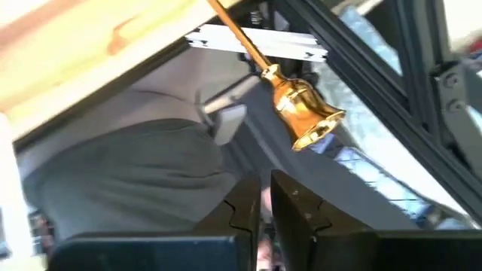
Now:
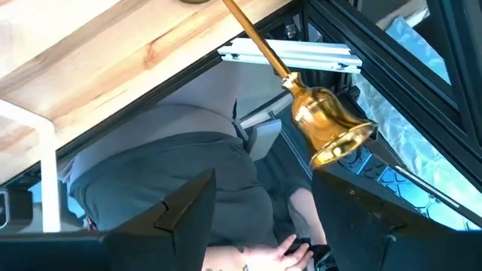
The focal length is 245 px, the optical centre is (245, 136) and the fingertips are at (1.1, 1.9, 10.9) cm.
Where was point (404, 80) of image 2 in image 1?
[361, 68]
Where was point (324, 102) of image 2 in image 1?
[303, 92]
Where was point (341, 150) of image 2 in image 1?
[317, 135]
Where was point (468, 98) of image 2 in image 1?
[414, 87]
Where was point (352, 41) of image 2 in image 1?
[317, 31]
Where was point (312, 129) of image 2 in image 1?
[294, 119]
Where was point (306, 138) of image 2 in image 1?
[288, 126]
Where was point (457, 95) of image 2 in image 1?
[406, 84]
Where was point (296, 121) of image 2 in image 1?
[278, 111]
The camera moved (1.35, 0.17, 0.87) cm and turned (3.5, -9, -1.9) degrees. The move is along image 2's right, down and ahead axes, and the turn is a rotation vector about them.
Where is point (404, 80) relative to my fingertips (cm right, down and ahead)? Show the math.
In image 1: (361, 68)
Lens distortion: small
Corrected for the turn = (361, 68) rotated by (-3.5, 9, 1.9) degrees = (412, 83)
Parallax in x = 412 - 404 = 8 px, too small to triangulate
Depth by eye ≈ 19.2 cm
Right of the camera = (x - centre x) · depth / focal length = (404 - 245) · 19.2 / 245 = 12.5 cm
Down from the camera = (y - centre y) · depth / focal length = (80 - 136) · 19.2 / 245 = -4.4 cm
Offset = (right, down, depth) - fingertips = (12.5, -4.4, 19.2) - (1.1, 1.9, 10.9) = (11.4, -6.3, 8.3) cm
Between the fingers? no
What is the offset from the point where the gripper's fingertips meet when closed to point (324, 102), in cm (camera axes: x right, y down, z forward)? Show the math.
In image 1: (303, 92)
Lens distortion: small
Corrected for the turn = (303, 92) rotated by (-3.5, 9, 1.9) degrees = (346, 108)
Parallax in x = 346 - 324 = 22 px
Pixels from centre = 346 - 245 = 101 px
Depth = (focal length · move right - pixels from centre · move ahead) / parallax = (245 · 1.35 - 101 · 0.87) / 22 = (330.75 - 87.87) / 22 = 242.88 / 22 = 11.0 cm
Right of the camera = (x - centre x) · depth / focal length = (324 - 245) · 11.0 / 245 = 3.5 cm
Down from the camera = (y - centre y) · depth / focal length = (102 - 136) · 11.0 / 245 = -1.5 cm
Offset = (right, down, depth) - fingertips = (3.5, -1.5, 11.0) - (1.1, 1.9, 10.9) = (2.4, -3.4, 0.1) cm
Between the fingers? no
